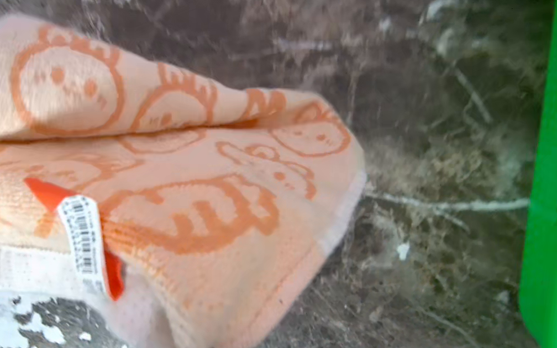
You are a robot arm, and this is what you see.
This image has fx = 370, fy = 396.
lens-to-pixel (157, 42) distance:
311 mm.
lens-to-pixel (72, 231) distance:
90 mm.
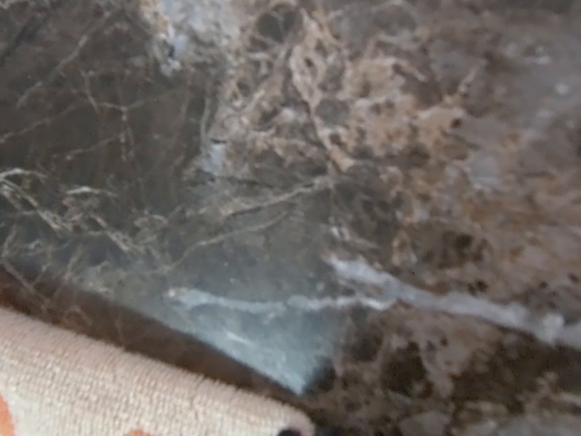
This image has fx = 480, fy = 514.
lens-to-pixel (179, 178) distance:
98 mm.
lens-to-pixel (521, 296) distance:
80 mm.
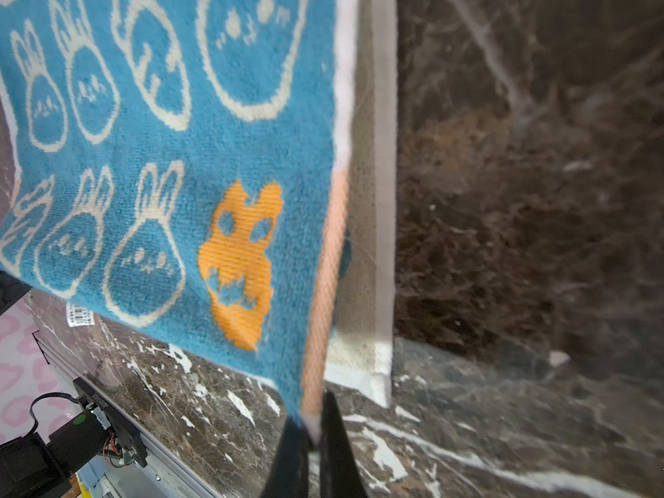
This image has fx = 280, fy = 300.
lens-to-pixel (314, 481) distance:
177 mm.
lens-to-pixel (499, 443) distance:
104 mm.
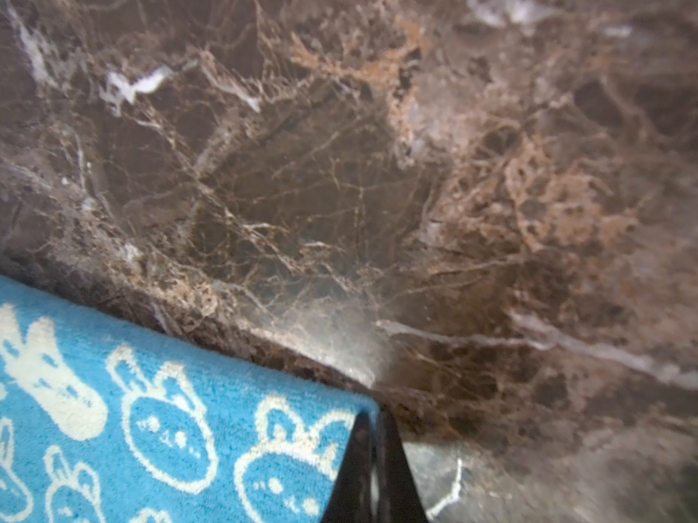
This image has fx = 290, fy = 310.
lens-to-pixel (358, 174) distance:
83 mm.
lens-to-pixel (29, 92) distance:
123 mm.
